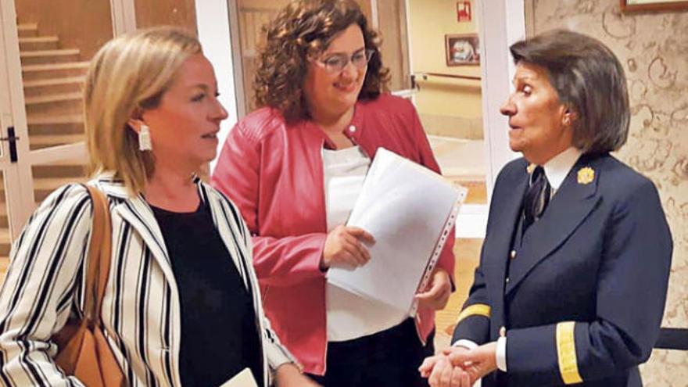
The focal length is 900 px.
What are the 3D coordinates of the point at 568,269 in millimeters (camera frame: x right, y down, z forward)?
(387, 131, 1549)

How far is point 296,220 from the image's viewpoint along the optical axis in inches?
79.6

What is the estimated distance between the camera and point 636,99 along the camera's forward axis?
2.56 meters

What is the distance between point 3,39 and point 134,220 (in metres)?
2.76

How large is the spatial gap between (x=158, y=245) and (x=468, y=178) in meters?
2.11

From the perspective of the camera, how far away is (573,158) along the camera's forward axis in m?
1.63

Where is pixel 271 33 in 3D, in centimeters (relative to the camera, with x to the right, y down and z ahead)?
(-17, -37, 205)

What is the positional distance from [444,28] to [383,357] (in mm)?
1530

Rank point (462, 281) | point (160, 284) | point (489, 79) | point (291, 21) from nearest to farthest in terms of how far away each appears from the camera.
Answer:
point (160, 284) → point (291, 21) → point (489, 79) → point (462, 281)

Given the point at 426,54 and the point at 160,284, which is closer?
the point at 160,284

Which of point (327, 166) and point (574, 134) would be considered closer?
point (574, 134)

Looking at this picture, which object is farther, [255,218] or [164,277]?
[255,218]

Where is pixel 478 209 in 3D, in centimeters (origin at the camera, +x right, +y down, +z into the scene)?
(47, 6, 315)

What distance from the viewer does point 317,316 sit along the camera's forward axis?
6.68ft

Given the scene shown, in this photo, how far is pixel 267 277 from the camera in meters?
2.02

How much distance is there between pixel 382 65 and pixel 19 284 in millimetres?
1143

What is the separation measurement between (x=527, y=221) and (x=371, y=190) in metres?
0.39

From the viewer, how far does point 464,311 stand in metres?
1.78

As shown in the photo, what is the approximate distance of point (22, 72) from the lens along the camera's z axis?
3986 millimetres

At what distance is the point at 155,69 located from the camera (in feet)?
4.67

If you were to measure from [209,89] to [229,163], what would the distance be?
56 cm

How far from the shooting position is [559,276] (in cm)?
156

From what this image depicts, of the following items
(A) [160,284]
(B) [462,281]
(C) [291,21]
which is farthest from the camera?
(B) [462,281]
